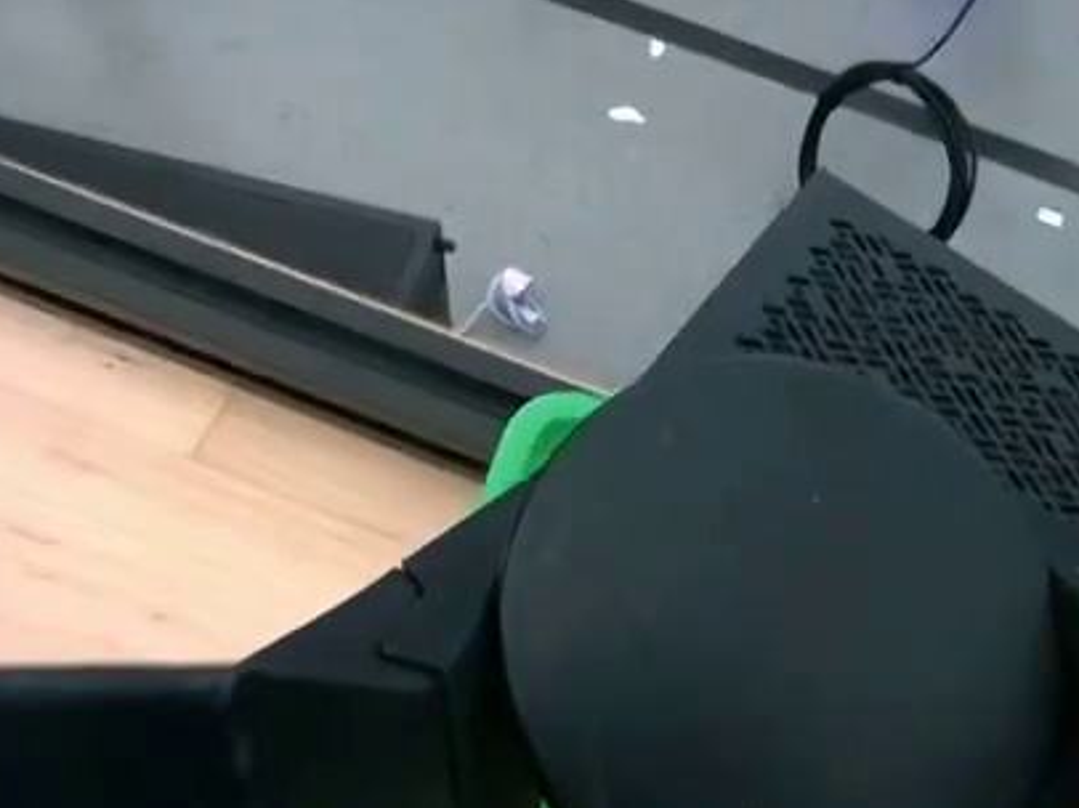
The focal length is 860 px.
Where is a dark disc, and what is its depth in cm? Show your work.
Position in the image: (777, 625)
Endpoints: (503, 592), (1045, 587)
Size in pixels = sqrt((1045 - 503)^2 + (592 - 587)^2) = 542 px
Actual size: about 4.6 cm
Depth = focal length * actual size / size in pixels = 860 * 4.6 / 542 = 7.3 cm
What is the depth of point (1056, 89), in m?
1.587
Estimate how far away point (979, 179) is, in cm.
145.3
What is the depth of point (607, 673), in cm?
6.7
